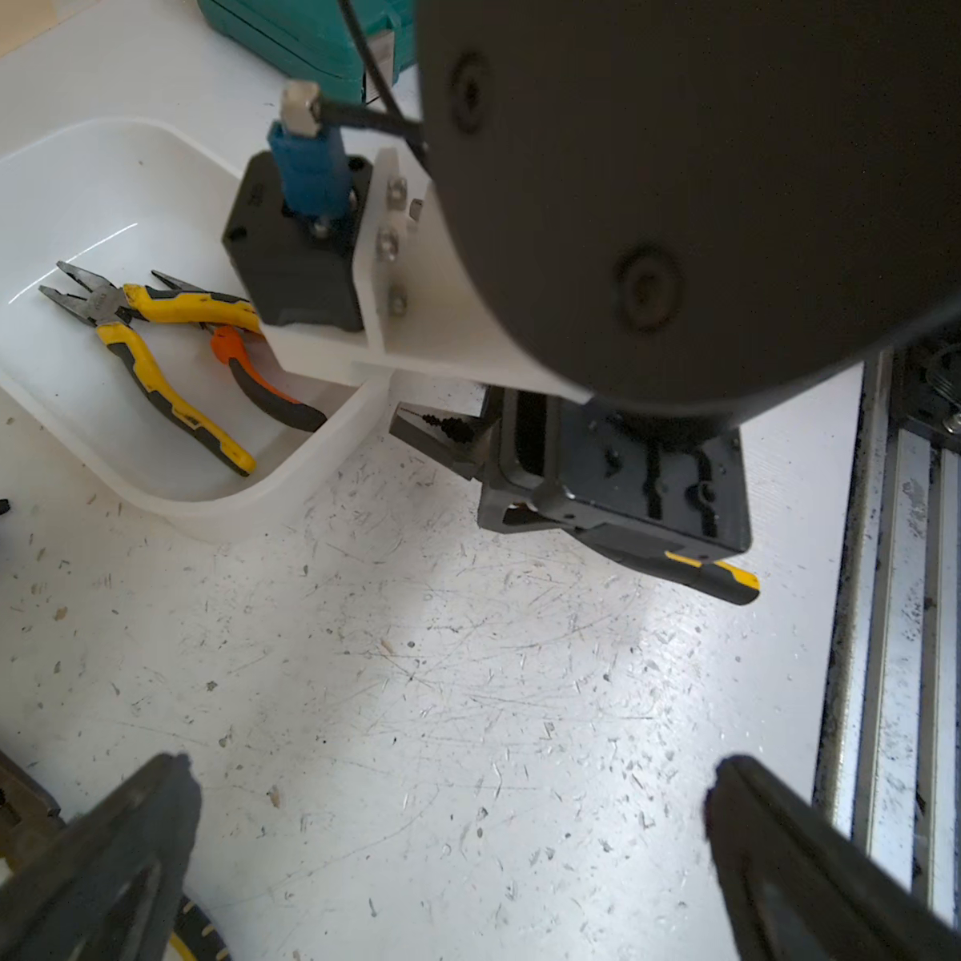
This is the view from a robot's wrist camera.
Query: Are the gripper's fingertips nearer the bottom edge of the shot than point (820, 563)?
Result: yes
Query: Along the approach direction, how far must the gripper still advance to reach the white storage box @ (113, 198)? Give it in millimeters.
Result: 323 millimeters
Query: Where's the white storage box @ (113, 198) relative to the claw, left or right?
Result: left
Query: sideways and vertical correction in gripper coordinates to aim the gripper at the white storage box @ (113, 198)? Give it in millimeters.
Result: left: 221 millimeters / up: 81 millimeters
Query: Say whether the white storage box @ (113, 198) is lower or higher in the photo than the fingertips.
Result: higher
